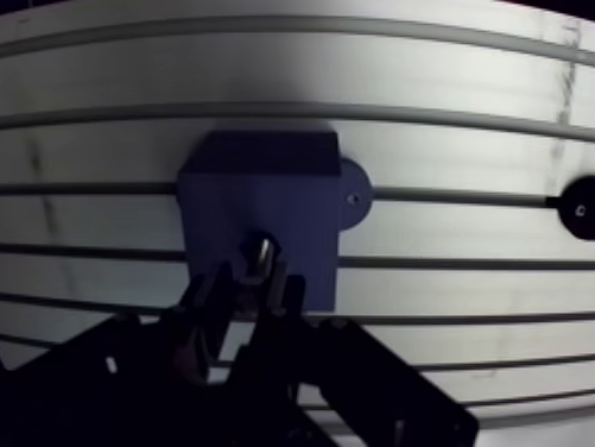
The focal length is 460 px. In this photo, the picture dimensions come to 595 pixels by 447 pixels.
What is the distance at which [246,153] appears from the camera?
0.739 feet

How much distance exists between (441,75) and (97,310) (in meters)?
0.30

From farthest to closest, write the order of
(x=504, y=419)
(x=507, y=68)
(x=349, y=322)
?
(x=504, y=419) > (x=507, y=68) > (x=349, y=322)

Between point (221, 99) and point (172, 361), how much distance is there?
176 mm

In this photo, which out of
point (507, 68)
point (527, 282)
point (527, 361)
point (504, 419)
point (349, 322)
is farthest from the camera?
point (504, 419)

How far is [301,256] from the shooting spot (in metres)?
0.22

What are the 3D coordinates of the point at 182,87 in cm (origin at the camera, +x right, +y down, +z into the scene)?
(-6.8, -7.9, 25.1)

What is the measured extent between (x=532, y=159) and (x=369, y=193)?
10.7 centimetres

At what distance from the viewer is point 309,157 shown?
219 mm

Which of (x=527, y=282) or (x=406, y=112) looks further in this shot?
(x=527, y=282)

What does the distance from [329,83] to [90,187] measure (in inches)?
6.83

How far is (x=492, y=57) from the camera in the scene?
0.23 metres

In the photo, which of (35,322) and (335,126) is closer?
(335,126)

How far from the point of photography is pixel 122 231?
29.7 cm

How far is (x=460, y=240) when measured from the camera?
28.7 centimetres

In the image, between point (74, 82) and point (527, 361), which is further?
point (527, 361)

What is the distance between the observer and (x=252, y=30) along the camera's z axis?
23.6 centimetres

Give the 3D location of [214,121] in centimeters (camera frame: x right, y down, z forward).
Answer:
(-4.9, -5.9, 26.0)

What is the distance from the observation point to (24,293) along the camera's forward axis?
12.98 inches

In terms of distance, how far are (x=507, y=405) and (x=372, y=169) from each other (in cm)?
26.9

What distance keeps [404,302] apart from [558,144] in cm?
15.2

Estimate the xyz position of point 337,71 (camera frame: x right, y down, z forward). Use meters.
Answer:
(0.022, -0.084, 0.243)

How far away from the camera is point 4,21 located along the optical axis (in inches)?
9.11
